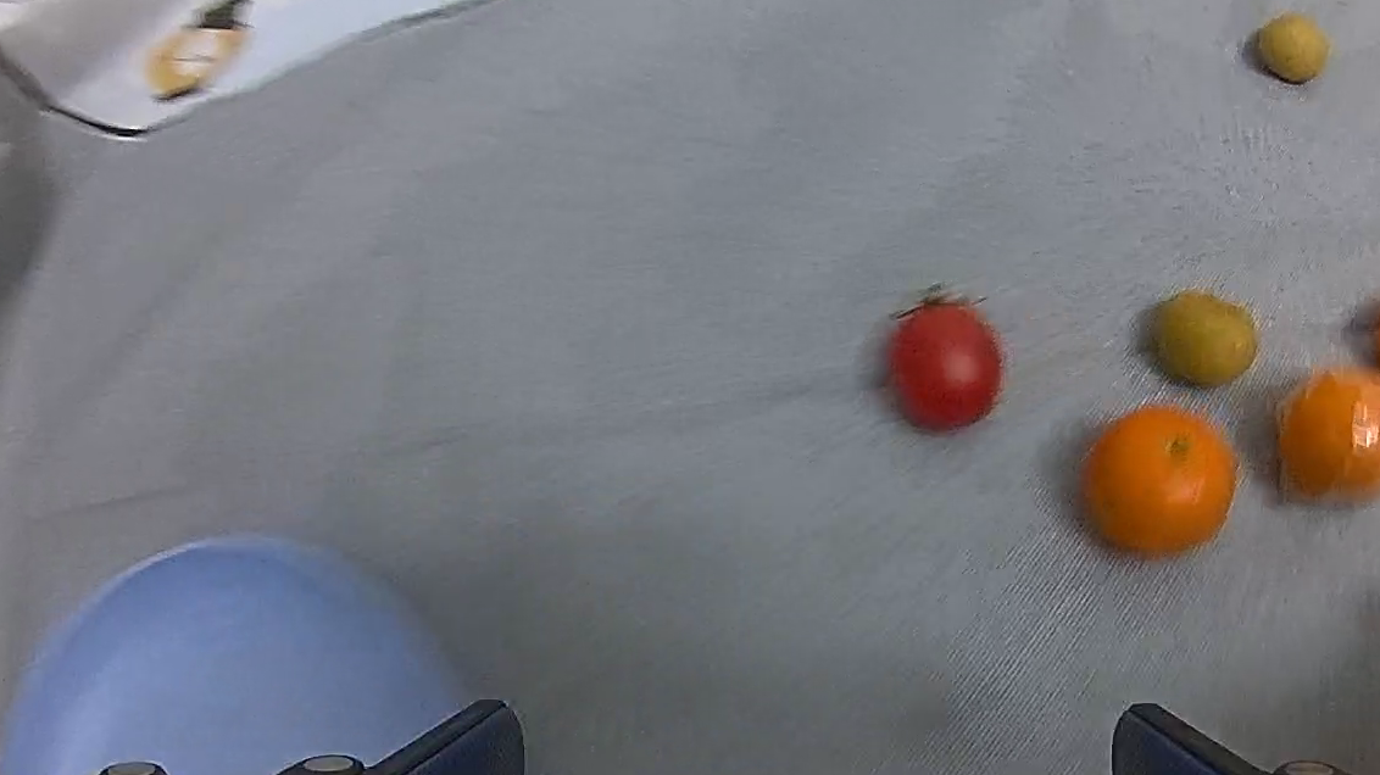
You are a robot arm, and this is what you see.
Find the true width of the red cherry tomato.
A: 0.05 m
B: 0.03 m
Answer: B
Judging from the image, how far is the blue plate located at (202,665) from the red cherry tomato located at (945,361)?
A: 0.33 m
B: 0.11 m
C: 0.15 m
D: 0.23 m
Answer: D
